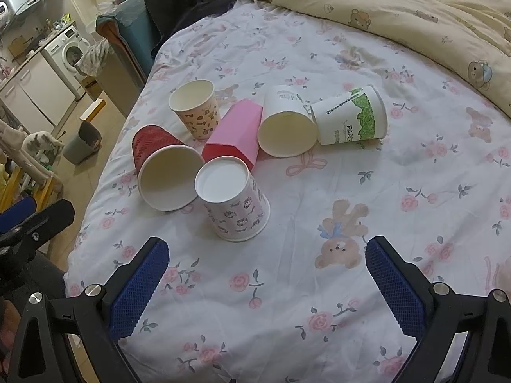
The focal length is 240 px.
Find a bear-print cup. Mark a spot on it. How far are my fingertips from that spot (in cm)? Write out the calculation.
Where the fingertips would meet: pixel (268, 237), depth: about 12.9 cm
Bear-print cup: pixel (194, 108), depth: about 29.7 cm
Ahead = object depth - fingertip depth = 29.7 - 12.9 = 16.8 cm
Right of the fingertips: about -9.5 cm
Down from the fingertips: about -11.8 cm
Total distance = sqrt(ahead^2 + right^2 + down^2) = sqrt(16.8^2 + (-9.5)^2 + (-11.8)^2) = 22.6 cm
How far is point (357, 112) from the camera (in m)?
0.248
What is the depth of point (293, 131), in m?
0.274
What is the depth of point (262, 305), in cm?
20.0
